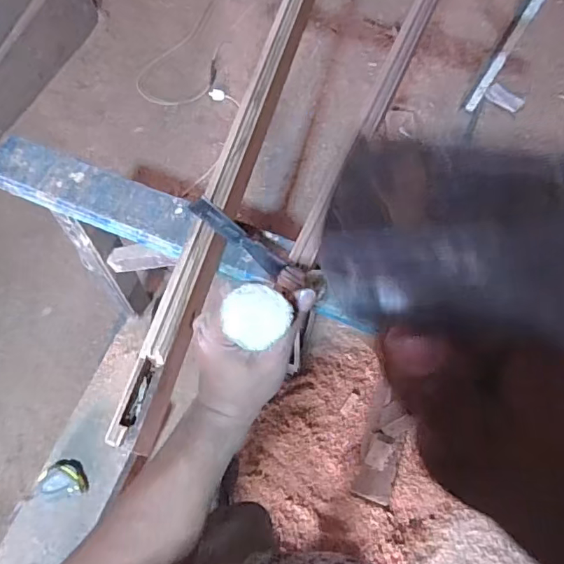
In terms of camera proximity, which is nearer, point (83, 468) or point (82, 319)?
point (83, 468)

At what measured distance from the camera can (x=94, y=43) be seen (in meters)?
1.710

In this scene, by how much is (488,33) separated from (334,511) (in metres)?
1.733

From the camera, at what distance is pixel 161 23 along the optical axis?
1.885 metres

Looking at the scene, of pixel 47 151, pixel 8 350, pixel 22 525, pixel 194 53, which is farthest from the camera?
pixel 194 53

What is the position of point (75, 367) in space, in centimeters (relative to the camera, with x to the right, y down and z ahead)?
(-59.3, 24.6, 141.1)

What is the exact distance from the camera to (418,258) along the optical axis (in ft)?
0.374

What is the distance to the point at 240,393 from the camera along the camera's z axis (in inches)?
15.67

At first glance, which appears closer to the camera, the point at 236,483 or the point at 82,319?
the point at 236,483

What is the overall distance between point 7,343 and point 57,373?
0.592 feet

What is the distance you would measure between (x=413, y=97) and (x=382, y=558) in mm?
1496

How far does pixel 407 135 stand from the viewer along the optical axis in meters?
1.696

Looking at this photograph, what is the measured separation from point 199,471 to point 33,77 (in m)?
1.615

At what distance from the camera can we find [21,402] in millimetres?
1387

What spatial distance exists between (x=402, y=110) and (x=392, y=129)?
0.250ft

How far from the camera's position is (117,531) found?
0.360m

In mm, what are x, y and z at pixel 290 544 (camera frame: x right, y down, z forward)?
(22, 665, 1248)

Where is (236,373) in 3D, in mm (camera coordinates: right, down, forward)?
(-36, 73, 392)

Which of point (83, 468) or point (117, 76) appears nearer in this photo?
point (83, 468)

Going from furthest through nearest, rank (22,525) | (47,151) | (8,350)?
(8,350), (22,525), (47,151)

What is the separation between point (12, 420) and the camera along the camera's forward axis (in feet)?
4.479

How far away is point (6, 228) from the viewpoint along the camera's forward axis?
145.4cm

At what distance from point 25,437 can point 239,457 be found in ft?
1.930
